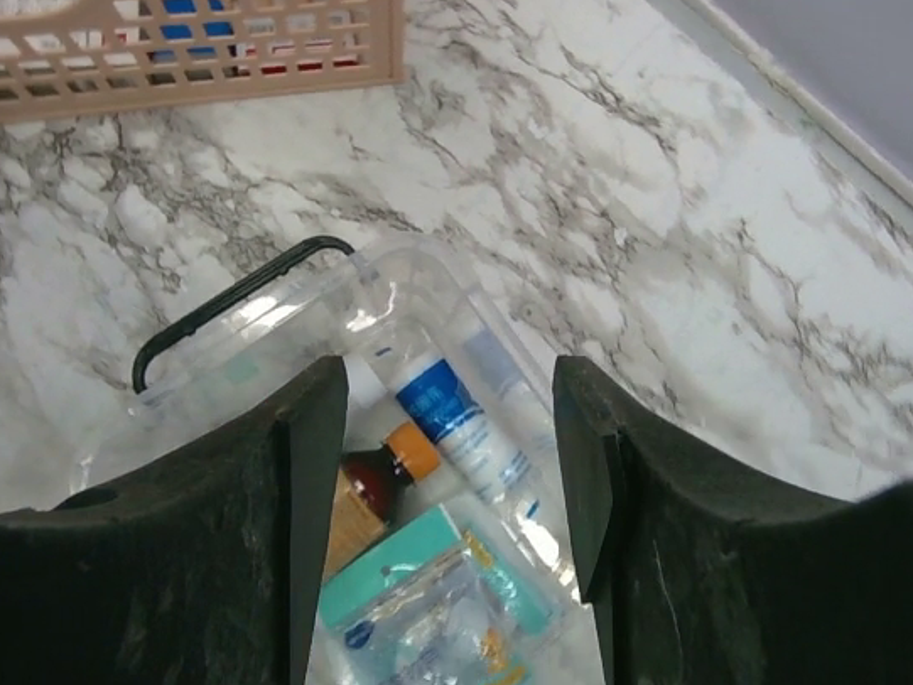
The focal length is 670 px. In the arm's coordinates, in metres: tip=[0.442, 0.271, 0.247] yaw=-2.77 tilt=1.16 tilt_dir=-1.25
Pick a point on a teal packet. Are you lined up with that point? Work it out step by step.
Teal packet: pixel (426, 586)
Going straight down, the gripper lands at: (415, 425)
Gap right in the image ≈ 0.005 m
Gap up in the image ≈ -0.075 m
Image right, in the arm's axes = (cos(yaw), sin(yaw)) = (cos(-2.77), sin(-2.77)) = (-0.932, -0.363)
Image up, in the arm's axes = (-sin(yaw), cos(yaw)) = (0.363, -0.932)
Move = gap right × image right + gap up × image up = 0.005 × (-0.932, -0.363) + (-0.075) × (0.363, -0.932) = (-0.032, 0.068) m
Goal = tip + move = (0.442, 0.271) + (-0.032, 0.068) = (0.410, 0.339) m
Length of the move = √((-0.032)² + 0.068²) = 0.075 m
Lined up (within 0.02 m)? 0.075 ≥ 0.02, so no
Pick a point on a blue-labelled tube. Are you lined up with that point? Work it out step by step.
Blue-labelled tube: pixel (454, 417)
Going straight down, the gripper lands at: (415, 425)
Gap right in the image ≈ 0.019 m
Gap up in the image ≈ 0.003 m
Image right, in the arm's axes = (cos(yaw), sin(yaw)) = (cos(-2.77), sin(-2.77)) = (-0.932, -0.363)
Image up, in the arm's axes = (-sin(yaw), cos(yaw)) = (0.363, -0.932)
Move = gap right × image right + gap up × image up = 0.019 × (-0.932, -0.363) + 0.003 × (0.363, -0.932) = (-0.017, -0.010) m
Goal = tip + move = (0.442, 0.271) + (-0.017, -0.010) = (0.425, 0.261) m
Length of the move = √((-0.017)² + (-0.010)²) = 0.01972 m
Lined up (within 0.02 m)? 0.01972 < 0.02, so yes
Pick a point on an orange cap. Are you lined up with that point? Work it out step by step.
Orange cap: pixel (414, 451)
Going straight down, the gripper lands at: (415, 425)
Gap right in the image ≈ -0.001 m
Gap up in the image ≈ -0.013 m
Image right, in the arm's axes = (cos(yaw), sin(yaw)) = (cos(-2.77), sin(-2.77)) = (-0.932, -0.363)
Image up, in the arm's axes = (-sin(yaw), cos(yaw)) = (0.363, -0.932)
Move = gap right × image right + gap up × image up = -0.001 × (-0.932, -0.363) + (-0.013) × (0.363, -0.932) = (-0.004, 0.012) m
Goal = tip + move = (0.442, 0.271) + (-0.004, 0.012) = (0.438, 0.283) m
Length of the move = √((-0.004)² + 0.012²) = 0.013 m
Lined up (within 0.02 m)? 0.013 < 0.02, so yes
